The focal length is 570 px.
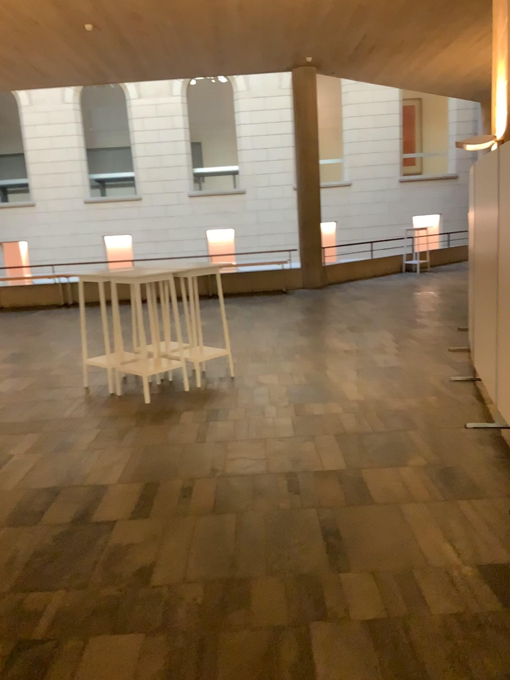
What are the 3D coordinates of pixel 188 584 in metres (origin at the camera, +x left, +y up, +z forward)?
(0.28, -1.10, 2.47)

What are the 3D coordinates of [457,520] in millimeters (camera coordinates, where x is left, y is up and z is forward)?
(-1019, -944, 2846)

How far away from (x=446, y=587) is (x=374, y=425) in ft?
6.23

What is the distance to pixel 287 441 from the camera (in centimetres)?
402

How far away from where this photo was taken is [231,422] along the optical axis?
14.6ft

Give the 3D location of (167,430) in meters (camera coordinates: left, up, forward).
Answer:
(0.67, -0.75, 4.36)

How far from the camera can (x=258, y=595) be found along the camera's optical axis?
238 centimetres

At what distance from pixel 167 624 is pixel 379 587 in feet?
2.90

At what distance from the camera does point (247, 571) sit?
8.34ft

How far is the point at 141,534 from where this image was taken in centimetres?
290

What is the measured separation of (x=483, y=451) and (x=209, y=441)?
6.06 ft

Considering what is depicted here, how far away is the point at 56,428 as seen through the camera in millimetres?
4551

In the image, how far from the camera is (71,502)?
329cm

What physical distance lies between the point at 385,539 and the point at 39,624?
1.57 meters

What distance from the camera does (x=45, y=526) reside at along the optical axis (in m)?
3.04

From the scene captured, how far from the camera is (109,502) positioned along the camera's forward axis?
128 inches

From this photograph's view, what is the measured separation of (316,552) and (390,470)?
99cm
